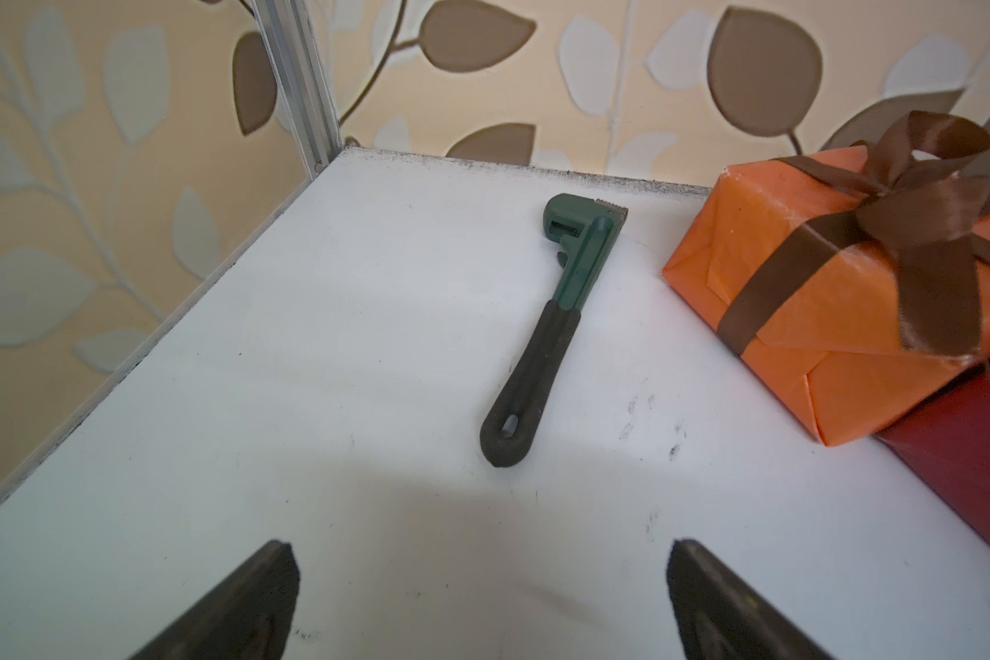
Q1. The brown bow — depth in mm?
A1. Around 148 mm.

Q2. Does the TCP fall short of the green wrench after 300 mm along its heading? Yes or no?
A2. No.

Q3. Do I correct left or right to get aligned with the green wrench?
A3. Right.

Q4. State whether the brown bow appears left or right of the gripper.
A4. Right.

